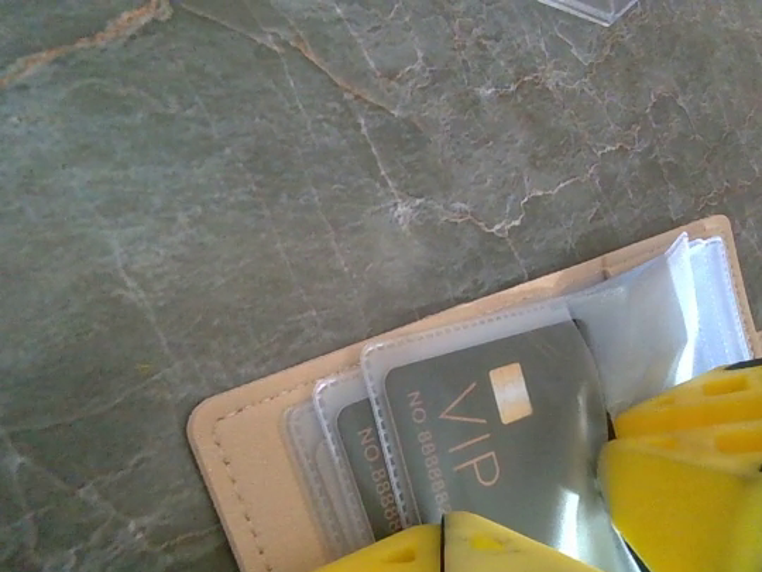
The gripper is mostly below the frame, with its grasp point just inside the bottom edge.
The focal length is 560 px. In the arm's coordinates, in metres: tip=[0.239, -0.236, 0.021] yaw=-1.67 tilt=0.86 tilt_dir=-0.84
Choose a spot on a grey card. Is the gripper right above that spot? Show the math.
Grey card: at (356, 422)
Going straight down, the gripper lands at: (410, 534)
Gap right in the image ~ -0.014 m
Gap up in the image ~ 0.021 m
Image right, in the arm's axes = (cos(yaw), sin(yaw)) = (cos(-1.67), sin(-1.67)) = (-0.099, -0.995)
Image up, in the arm's axes = (-sin(yaw), cos(yaw)) = (0.995, -0.099)
Move = gap right * image right + gap up * image up = -0.014 * (-0.099, -0.995) + 0.021 * (0.995, -0.099) = (0.022, 0.012) m
Goal = tip + move = (0.239, -0.236) + (0.022, 0.012) = (0.261, -0.224) m
Length of the move = sqrt(0.022**2 + 0.012**2) = 0.025 m
Lined up (within 0.02 m)? 0.025 >= 0.02, so no
